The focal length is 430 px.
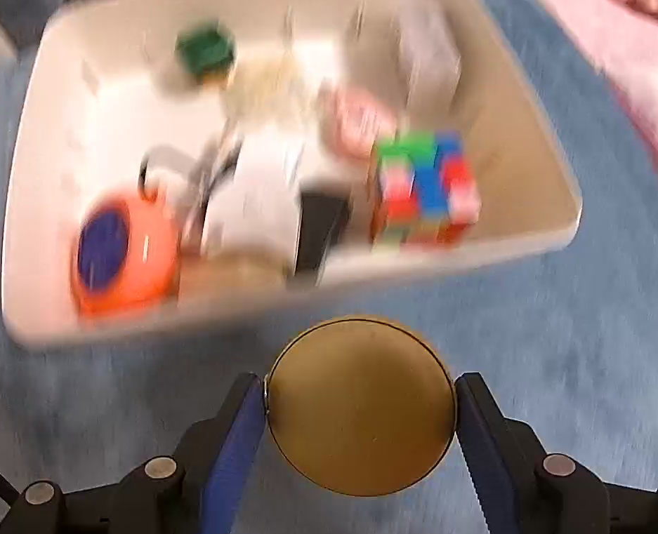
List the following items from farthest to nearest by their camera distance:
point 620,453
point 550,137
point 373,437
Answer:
point 620,453 > point 550,137 > point 373,437

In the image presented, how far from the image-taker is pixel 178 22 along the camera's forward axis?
0.28m

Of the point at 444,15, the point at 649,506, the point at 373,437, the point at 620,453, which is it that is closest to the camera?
the point at 649,506

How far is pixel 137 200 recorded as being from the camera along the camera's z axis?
226 millimetres

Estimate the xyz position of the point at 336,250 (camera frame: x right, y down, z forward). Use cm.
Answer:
(0.5, -1.1, 28.1)

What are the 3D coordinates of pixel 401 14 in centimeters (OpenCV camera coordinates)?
(5.2, -19.3, 28.4)

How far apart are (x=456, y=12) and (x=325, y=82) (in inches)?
4.62

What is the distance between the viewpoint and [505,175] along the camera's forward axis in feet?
0.87

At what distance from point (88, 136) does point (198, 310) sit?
21.2cm

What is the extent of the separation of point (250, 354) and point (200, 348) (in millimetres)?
32

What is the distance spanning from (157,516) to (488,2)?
0.49 m

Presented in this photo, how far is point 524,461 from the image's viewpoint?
75 millimetres

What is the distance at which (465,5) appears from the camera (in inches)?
10.28

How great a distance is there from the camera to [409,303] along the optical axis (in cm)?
27.2

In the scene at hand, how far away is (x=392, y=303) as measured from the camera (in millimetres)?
272

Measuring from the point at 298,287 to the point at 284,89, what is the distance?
0.642ft

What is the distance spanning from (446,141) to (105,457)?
0.29m

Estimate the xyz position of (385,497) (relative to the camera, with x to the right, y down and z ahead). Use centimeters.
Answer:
(3.3, 14.1, 23.5)

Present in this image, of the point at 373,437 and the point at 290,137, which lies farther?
the point at 290,137

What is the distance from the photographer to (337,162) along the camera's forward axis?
301mm

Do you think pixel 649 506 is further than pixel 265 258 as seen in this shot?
No

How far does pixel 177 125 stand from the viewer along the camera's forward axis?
30.4 centimetres

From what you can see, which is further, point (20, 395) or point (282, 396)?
point (20, 395)
